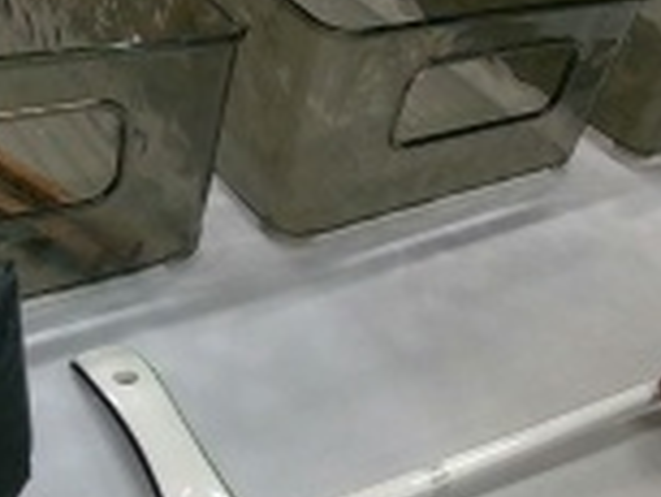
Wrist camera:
Q: How far does the surface at (585, 2) lie from the point of view of this shot, in millimetres? No need to be exact.
A: 318 millimeters
Q: Guess how far the surface at (486, 192) is from the lens. Measure in millimetres. No need to be exact.
A: 357 millimeters
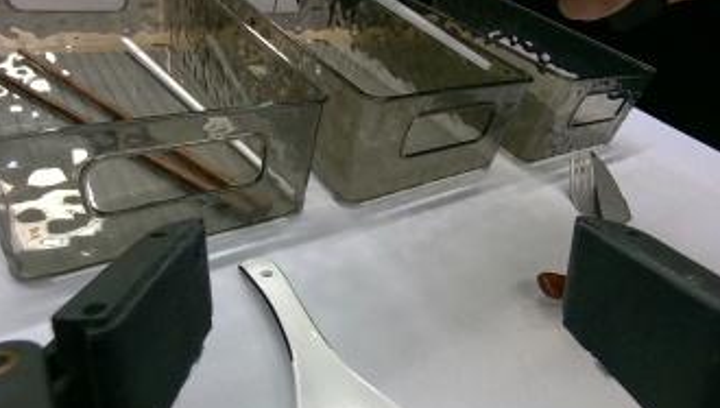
Q: How far does the surface at (236, 116) lie from the point of view of this shot, in millimetres? No need to be exact.
A: 214 millimeters
Q: Guess how far the surface at (690, 184) is from the lens. Measure in millimetres. No need to be exact.
A: 441 millimeters
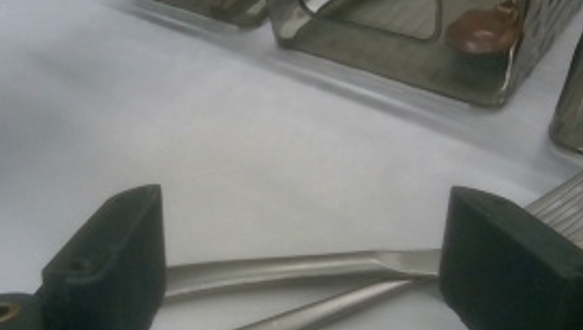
Q: How far does the surface at (453, 39) lie from the point of view of this shot, in millimetres? No need to be exact.
A: 222 millimeters
Q: Guess how far the surface at (153, 93) is from the lens. Measure in millimetres. No need to be exact.
A: 302 millimeters
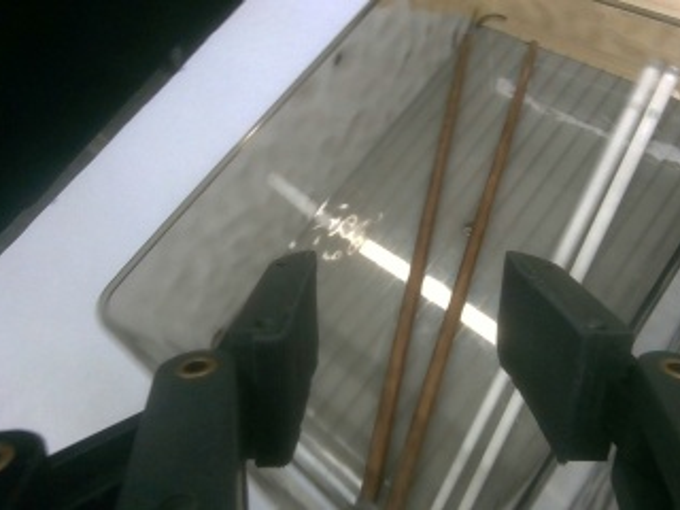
Q: How far does the surface at (375, 453) lie from the point of view of this shot, in millimetres? No need to be exact.
A: 198 millimeters
Q: Guess how far the surface at (18, 485) is from the lens. Measure in millimetres. No need to be exact.
A: 54 millimeters
